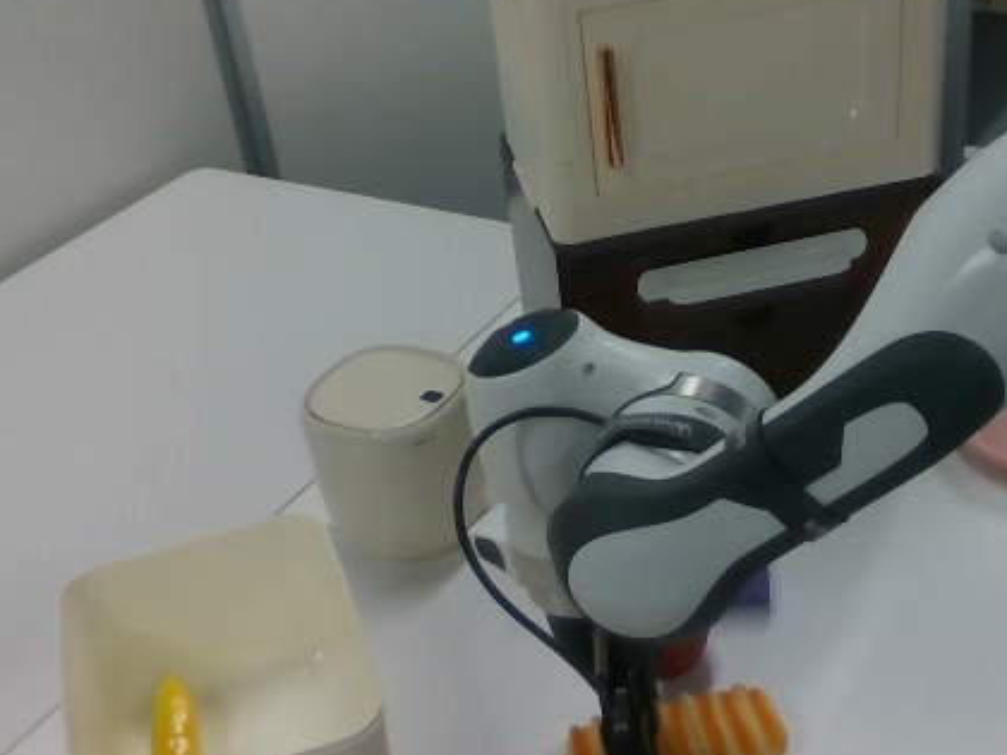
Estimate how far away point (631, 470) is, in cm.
74.0
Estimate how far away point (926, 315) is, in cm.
64.8
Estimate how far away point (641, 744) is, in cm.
89.7
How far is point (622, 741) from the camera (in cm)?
89.7
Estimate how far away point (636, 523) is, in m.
0.715
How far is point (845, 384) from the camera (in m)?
0.659
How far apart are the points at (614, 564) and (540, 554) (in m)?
0.144
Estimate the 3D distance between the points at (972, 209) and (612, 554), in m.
0.239
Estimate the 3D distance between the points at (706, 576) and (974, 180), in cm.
22.8
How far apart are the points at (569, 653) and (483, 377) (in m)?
0.208
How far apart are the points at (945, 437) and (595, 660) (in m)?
0.331
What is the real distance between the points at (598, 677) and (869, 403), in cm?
33.6
